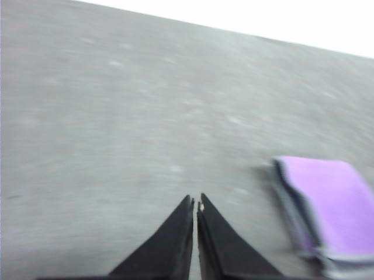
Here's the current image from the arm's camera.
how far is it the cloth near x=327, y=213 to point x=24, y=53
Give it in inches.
Approximately 18.2 inches.
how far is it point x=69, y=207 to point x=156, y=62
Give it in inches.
Approximately 12.6 inches.
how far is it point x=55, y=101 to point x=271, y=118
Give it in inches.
Approximately 12.5 inches.
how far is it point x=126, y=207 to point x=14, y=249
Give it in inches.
Approximately 3.5 inches.
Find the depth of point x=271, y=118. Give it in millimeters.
Approximately 436 millimeters.
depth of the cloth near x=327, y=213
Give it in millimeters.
Approximately 285 millimeters.
